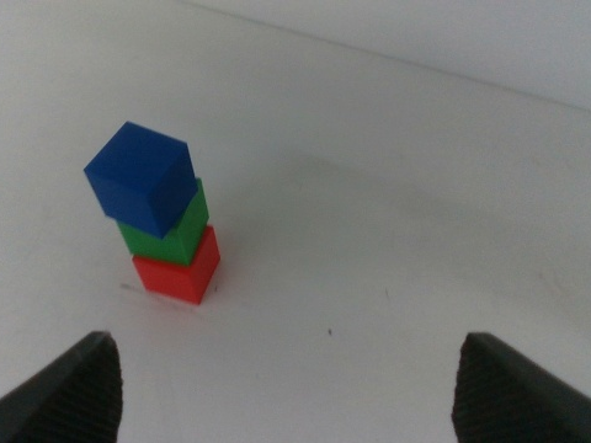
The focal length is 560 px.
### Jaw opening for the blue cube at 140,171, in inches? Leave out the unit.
2.8

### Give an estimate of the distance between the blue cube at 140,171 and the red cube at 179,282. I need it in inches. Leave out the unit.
4.5

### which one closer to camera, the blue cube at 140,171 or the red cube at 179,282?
blue cube

